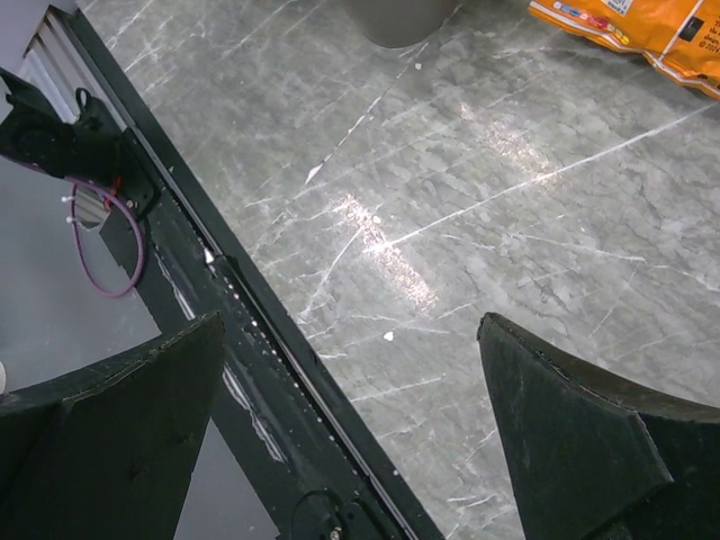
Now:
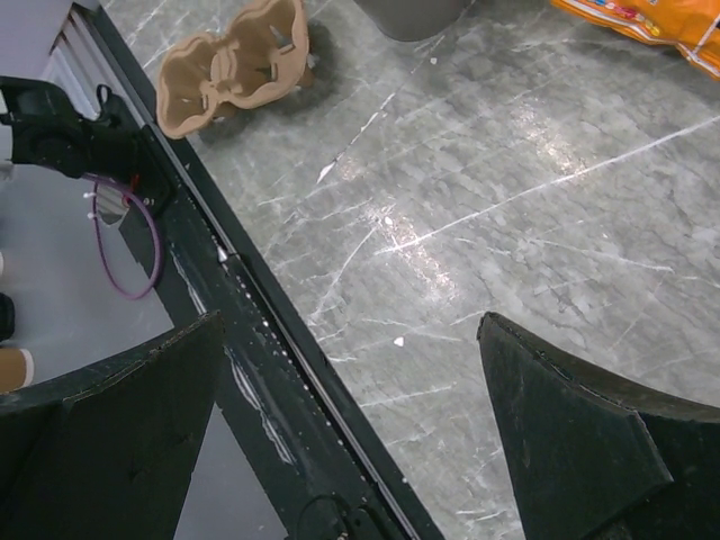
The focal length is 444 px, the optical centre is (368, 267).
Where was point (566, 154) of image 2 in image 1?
[545, 154]
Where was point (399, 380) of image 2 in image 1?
[390, 374]
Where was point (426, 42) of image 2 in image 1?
[411, 48]
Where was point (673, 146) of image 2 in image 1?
[642, 146]
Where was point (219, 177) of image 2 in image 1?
[206, 179]
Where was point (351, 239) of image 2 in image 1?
[340, 237]
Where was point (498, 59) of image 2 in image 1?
[480, 65]
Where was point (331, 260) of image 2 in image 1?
[320, 259]
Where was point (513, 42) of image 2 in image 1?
[493, 49]
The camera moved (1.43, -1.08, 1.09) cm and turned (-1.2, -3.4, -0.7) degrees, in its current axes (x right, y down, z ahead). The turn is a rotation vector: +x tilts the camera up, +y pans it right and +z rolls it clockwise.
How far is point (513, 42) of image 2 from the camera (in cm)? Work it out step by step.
Same point in image 1: (493, 49)
Lens distortion: small
Without the rotation = (493, 49) rotated by (1.2, 3.4, 0.7) degrees = (526, 35)
Shift in x = 526 - 513 = 13 px
Pixels from centre = 526 - 368 = 158 px
Depth = (focal length * move right - pixels from centre * move ahead) / shift = (444 * 1.43 - 158 * 1.09) / 13 = (634.92 - 172.22) / 13 = 462.7 / 13 = 35.6 cm
